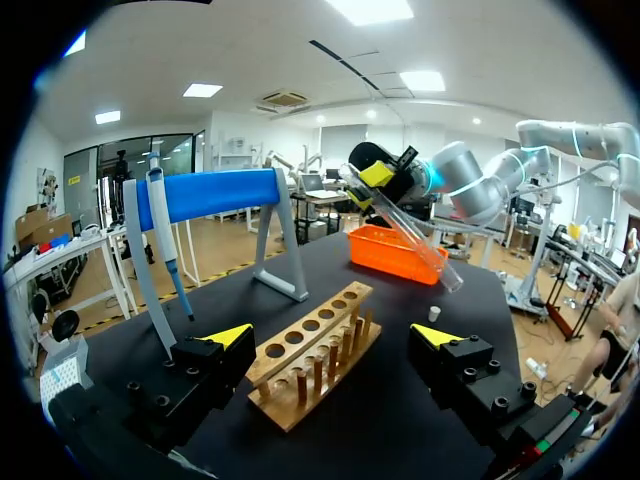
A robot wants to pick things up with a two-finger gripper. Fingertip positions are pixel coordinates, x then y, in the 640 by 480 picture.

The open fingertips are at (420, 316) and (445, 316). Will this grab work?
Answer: Yes

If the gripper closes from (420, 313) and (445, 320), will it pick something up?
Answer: Yes

